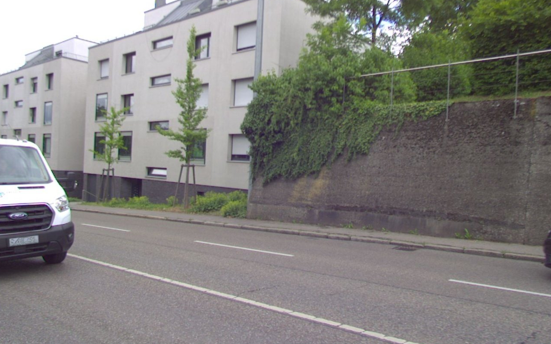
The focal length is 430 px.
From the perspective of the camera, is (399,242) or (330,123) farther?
(330,123)

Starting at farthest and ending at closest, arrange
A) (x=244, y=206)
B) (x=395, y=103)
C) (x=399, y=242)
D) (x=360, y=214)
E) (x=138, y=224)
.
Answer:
1. (x=244, y=206)
2. (x=138, y=224)
3. (x=395, y=103)
4. (x=360, y=214)
5. (x=399, y=242)

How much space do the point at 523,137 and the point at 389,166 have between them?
11.0 feet

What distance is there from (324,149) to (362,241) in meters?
3.70

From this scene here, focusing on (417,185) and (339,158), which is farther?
(339,158)

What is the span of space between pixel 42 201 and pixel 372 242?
23.9 feet

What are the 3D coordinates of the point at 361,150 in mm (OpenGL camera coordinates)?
(2535, 630, -12733)

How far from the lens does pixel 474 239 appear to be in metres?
10.4

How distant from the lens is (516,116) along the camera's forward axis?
1024 cm

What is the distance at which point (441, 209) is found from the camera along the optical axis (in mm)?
11061

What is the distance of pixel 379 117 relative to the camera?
12535 millimetres

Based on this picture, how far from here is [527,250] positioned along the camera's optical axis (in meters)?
8.88

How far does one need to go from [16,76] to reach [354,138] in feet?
142

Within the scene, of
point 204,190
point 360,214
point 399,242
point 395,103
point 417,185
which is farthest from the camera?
point 204,190

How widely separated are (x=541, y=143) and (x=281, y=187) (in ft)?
25.2

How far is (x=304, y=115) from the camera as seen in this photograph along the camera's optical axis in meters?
14.0

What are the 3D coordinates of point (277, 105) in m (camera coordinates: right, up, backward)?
(0.08, 2.27, -15.02)

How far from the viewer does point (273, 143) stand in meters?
14.7

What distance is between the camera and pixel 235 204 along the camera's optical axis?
1616 cm

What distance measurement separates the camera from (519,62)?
46.3ft

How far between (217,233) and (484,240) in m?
6.96

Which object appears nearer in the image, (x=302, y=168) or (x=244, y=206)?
(x=302, y=168)

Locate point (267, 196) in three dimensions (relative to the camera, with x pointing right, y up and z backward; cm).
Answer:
(-26, -83, -1503)
